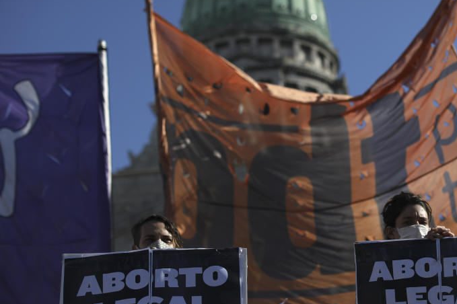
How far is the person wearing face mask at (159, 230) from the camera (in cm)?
635.9
